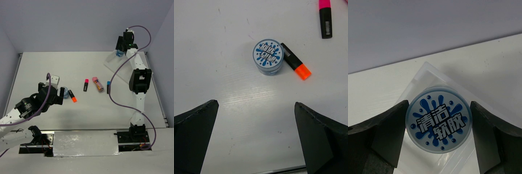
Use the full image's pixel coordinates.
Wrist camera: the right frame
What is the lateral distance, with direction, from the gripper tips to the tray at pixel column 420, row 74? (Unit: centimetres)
3.1 to the left
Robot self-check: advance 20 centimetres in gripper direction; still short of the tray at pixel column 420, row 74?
nope
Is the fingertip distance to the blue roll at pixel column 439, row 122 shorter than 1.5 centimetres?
nope
